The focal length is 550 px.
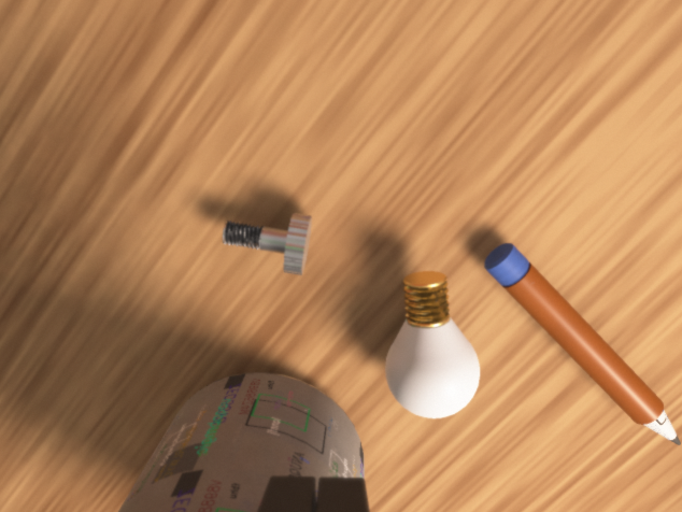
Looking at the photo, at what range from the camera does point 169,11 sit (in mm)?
168

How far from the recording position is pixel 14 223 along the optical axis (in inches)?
7.45

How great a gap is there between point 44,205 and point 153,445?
0.318ft

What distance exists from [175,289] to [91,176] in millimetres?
46

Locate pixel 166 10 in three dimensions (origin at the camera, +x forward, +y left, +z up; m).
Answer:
(0.168, 0.053, 0.074)

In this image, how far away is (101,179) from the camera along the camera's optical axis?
183 mm

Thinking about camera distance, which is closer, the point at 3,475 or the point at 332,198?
the point at 332,198

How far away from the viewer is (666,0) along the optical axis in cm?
16.0

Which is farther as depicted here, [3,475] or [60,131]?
[3,475]

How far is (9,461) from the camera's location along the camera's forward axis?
217mm

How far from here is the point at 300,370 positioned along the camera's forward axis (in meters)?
0.200

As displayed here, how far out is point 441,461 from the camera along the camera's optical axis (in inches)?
8.16

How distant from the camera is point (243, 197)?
0.599ft

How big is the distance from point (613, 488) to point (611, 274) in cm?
8.5

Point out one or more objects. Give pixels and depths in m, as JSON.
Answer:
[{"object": "bolt", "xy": [274, 240], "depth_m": 0.172}, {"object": "marker", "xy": [578, 339], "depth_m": 0.179}, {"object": "bulb", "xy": [430, 352], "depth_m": 0.167}]

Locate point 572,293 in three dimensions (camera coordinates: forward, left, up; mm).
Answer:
(186, -78, -12)

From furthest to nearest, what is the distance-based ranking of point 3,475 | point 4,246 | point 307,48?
point 3,475
point 4,246
point 307,48

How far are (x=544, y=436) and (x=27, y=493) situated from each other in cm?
20.2
